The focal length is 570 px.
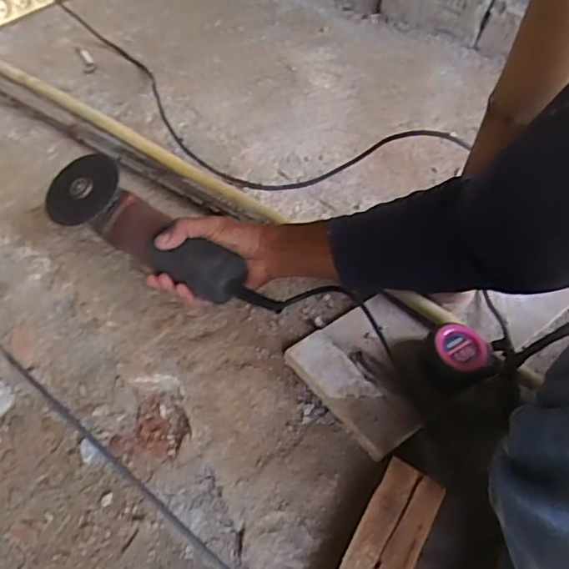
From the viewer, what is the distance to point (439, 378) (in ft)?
2.100

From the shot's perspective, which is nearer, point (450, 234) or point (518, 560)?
point (518, 560)

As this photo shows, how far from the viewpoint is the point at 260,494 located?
560 millimetres

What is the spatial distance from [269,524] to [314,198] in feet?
1.479

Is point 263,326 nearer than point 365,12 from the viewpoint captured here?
Yes

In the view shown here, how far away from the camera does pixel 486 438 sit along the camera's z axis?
591 mm

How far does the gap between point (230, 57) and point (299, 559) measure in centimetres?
84.6

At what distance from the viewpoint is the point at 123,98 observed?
0.943 m

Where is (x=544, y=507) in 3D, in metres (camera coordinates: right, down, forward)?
(0.093, 0.080, 0.205)

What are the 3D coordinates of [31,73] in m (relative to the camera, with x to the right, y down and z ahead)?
(-0.423, -0.353, 0.957)

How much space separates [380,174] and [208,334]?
0.369m

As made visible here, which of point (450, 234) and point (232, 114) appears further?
point (232, 114)

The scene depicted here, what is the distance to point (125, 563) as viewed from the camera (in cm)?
58.1

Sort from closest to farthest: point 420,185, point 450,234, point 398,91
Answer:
point 450,234 → point 420,185 → point 398,91

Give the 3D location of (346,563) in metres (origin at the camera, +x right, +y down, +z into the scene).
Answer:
(0.054, 0.242, 0.498)

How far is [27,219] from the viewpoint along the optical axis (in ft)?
2.459

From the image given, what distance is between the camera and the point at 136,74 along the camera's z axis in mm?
1001

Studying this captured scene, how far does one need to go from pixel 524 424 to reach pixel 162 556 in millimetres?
467

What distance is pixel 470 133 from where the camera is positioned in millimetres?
936

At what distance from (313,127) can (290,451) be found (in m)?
0.543

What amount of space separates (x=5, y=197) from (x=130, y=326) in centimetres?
27.3

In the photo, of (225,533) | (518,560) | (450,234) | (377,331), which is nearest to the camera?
(518,560)

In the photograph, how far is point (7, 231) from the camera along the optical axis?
733mm
